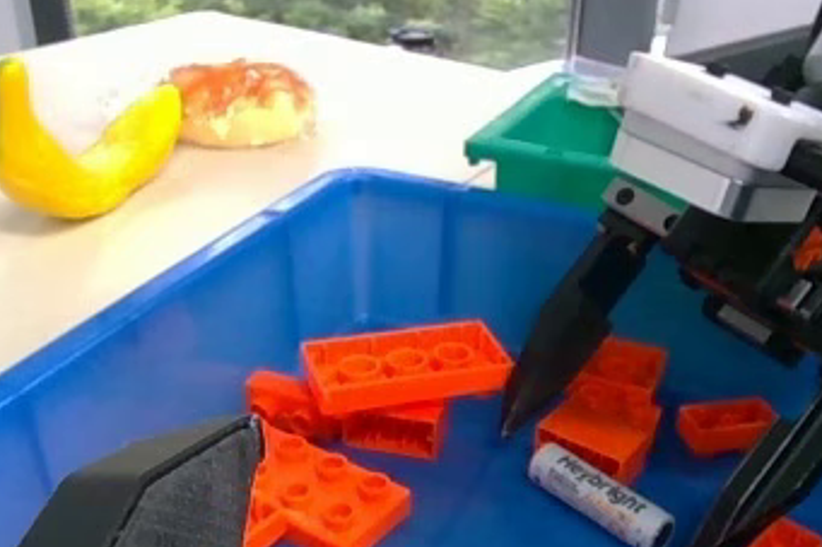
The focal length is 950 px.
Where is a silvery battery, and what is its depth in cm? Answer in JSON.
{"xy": [574, 480], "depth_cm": 27.0}
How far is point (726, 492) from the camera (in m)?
0.253
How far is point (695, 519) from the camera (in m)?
0.275
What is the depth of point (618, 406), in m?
0.297
